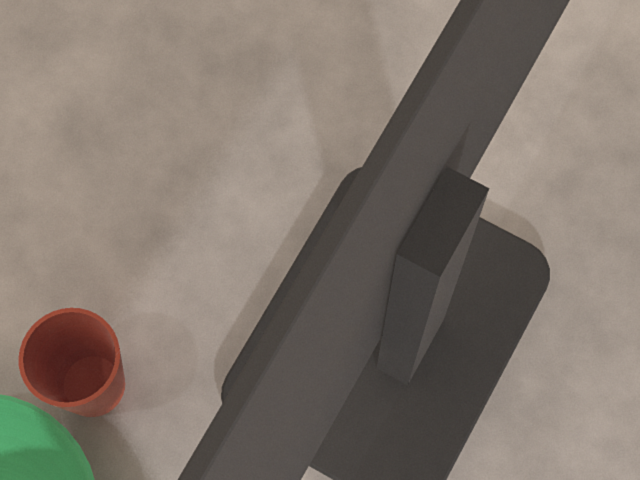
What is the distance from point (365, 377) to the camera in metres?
0.91

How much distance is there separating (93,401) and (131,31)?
1.046 feet

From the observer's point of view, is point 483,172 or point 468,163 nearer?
point 468,163

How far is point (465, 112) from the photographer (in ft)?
2.11

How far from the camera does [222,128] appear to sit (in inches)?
38.70

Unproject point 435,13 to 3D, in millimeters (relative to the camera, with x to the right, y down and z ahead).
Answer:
(91, -178, 1013)

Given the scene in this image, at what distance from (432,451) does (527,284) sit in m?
0.14

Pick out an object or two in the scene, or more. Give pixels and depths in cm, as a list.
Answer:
- cup [73,362]: 92.0 cm

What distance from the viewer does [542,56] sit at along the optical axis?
3.283ft

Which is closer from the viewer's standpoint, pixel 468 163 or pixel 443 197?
pixel 443 197

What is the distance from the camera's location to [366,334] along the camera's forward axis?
2.418ft

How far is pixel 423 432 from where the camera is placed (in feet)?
2.95

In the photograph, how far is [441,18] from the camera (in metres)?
1.01

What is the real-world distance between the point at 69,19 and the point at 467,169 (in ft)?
1.22

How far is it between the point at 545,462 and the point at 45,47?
49.1cm

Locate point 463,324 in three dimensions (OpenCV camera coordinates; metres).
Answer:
(0.103, 0.060, 0.924)

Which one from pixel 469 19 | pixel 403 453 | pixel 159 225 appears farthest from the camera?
pixel 159 225

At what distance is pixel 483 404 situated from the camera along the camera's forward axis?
907 mm
